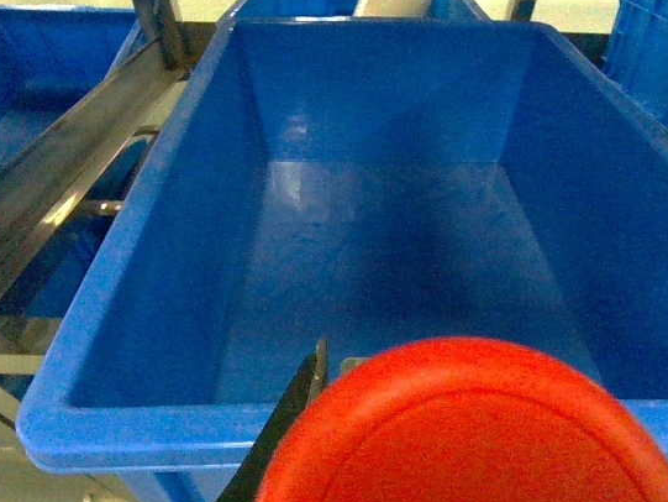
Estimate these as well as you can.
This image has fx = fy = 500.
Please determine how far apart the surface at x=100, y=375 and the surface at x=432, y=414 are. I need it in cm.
I'd say 19.1 centimetres.

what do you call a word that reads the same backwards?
It's called a palindrome, like 'level'.

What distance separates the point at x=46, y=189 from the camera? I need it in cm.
61.1 centimetres, roughly.

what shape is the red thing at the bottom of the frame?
It's rounded, like the top of a disc or dome.

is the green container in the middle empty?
It's empty, but it's blue, not green.

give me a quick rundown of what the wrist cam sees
The camera looks into a large, empty blue plastic container. A rounded red part covers the bottom of the view, with a dark piece next to it. Metal framing runs along the left, with more blue surfaces around the edges.

